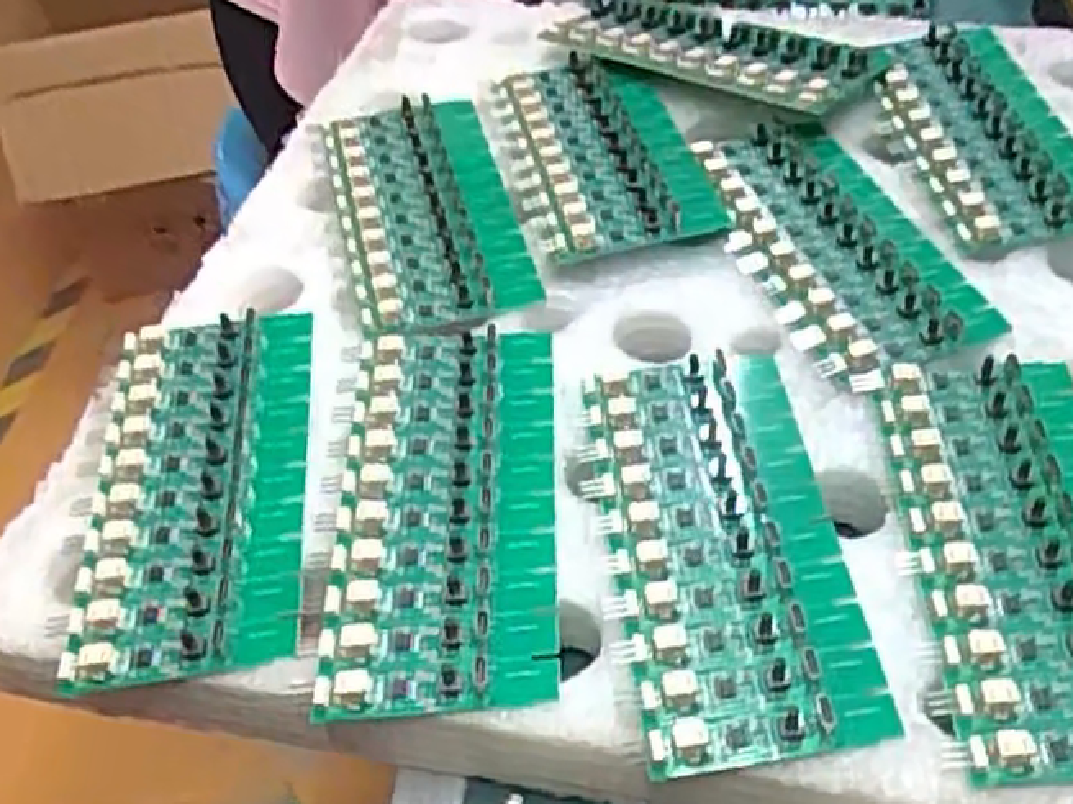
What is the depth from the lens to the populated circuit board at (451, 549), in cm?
33.5
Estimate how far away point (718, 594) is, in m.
0.317
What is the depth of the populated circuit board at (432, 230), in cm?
43.0
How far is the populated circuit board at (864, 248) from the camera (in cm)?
40.1
